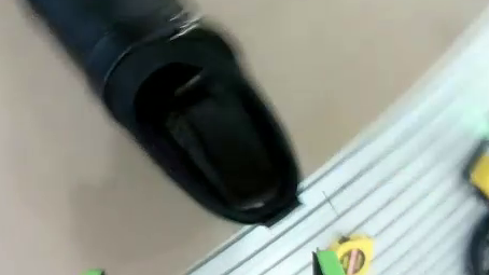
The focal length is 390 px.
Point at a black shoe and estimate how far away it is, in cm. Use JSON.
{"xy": [165, 74], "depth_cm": 19.2}
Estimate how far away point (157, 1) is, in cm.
20.6
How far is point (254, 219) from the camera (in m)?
0.211
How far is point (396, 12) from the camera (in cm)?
29.2
